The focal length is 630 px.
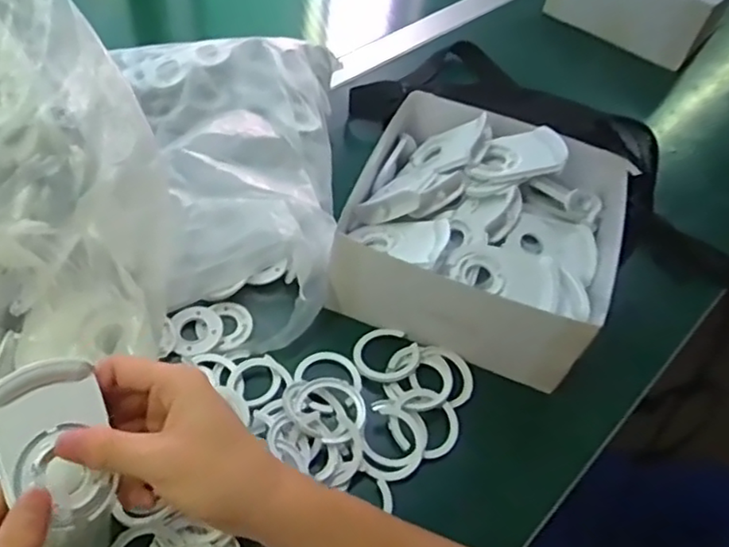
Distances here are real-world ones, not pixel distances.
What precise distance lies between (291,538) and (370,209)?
271 millimetres

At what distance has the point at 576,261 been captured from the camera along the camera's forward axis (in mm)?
543

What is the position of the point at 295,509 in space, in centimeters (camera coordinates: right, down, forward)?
(-3.6, 12.3, 33.0)

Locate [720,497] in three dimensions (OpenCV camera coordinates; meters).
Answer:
(0.611, 0.386, 1.138)

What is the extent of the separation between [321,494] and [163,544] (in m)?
0.117

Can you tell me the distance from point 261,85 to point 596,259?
342 mm

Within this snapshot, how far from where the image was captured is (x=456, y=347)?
516 millimetres

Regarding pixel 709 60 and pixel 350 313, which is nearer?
pixel 350 313

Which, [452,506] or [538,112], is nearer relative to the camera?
[452,506]

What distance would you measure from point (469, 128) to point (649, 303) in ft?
0.752

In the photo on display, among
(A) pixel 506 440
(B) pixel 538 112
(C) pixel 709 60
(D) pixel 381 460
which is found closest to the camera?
(D) pixel 381 460

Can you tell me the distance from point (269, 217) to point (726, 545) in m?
1.103

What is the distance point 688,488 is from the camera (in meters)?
1.143

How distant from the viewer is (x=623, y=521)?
1.168 m

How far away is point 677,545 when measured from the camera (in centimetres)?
115.8

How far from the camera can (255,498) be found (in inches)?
12.86

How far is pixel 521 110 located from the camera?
2.575 ft

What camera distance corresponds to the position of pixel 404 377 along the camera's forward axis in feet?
1.618

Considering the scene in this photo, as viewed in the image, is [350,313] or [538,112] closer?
[350,313]

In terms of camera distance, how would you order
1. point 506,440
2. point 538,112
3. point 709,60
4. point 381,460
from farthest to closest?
point 709,60
point 538,112
point 506,440
point 381,460

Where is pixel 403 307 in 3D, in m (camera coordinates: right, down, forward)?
(0.030, 0.027, 0.502)

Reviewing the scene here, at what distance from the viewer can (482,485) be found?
0.475 meters

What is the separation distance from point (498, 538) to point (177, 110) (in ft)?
1.425
